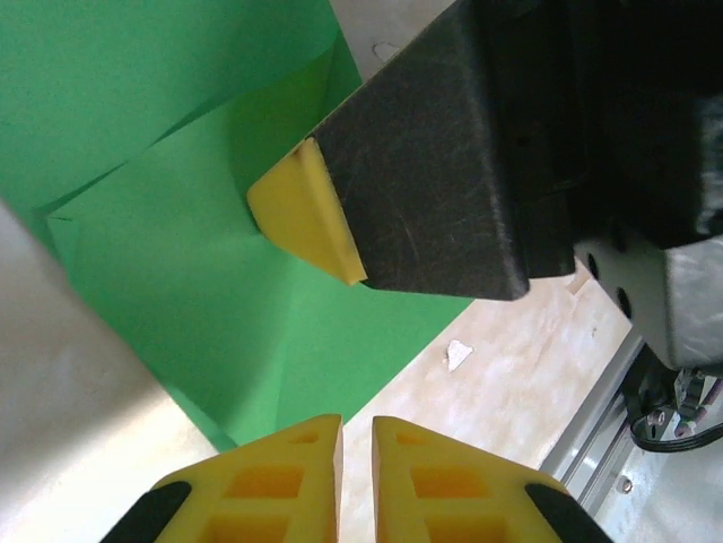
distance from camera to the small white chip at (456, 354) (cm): 18
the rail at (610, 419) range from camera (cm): 28
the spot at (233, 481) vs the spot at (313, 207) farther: spot at (313, 207)
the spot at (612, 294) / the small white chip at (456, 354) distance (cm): 10
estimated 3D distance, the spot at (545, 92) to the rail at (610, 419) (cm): 27
